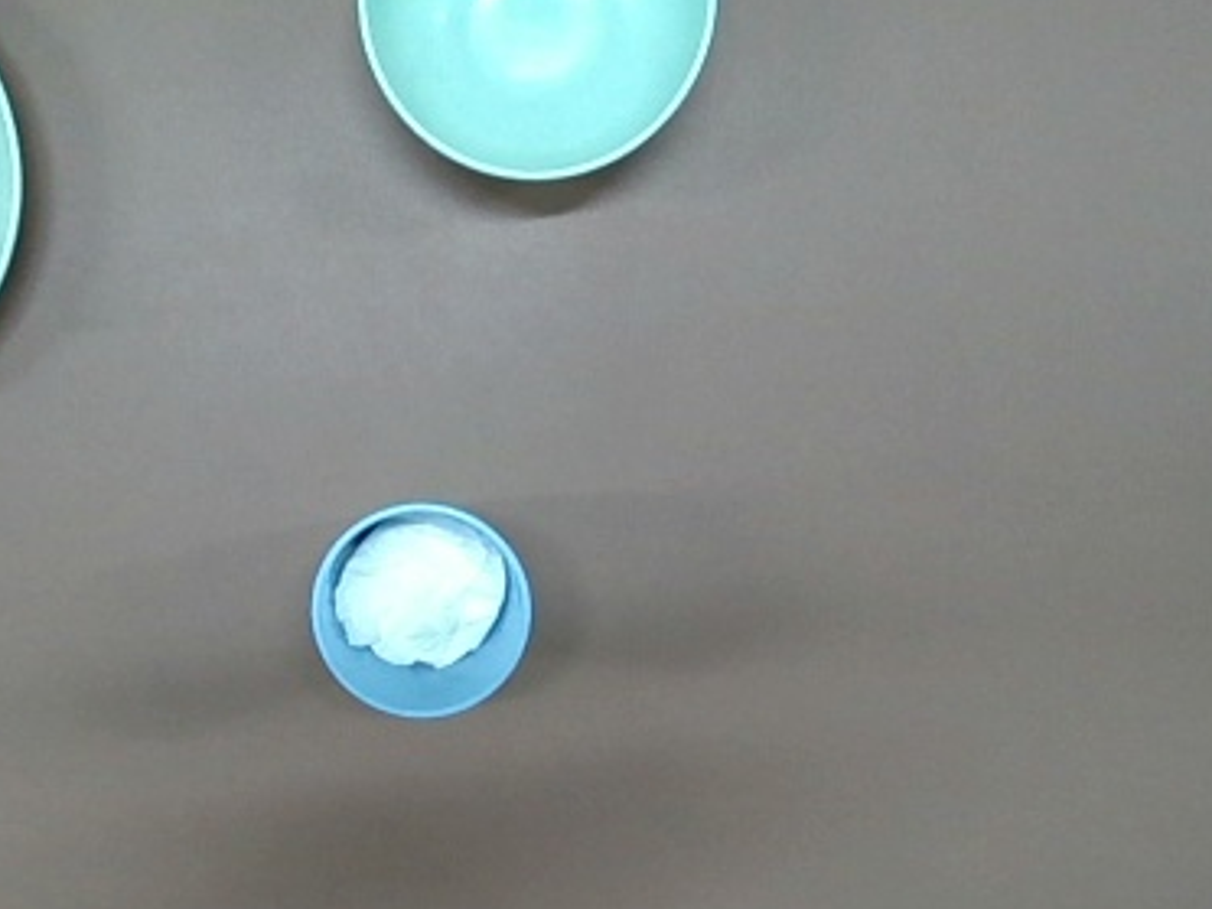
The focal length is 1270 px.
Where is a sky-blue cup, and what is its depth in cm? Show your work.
Location: (408, 692)
Endpoints: (421, 503), (421, 718)
Size in pixels = 718 - 503 = 215 px
True size ~ 9.0 cm
Distance = focal length * true size / size in pixels = 1270 * 9.0 / 215 = 53.2 cm
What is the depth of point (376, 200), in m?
0.53
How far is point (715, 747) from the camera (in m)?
0.56
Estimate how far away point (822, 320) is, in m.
0.54
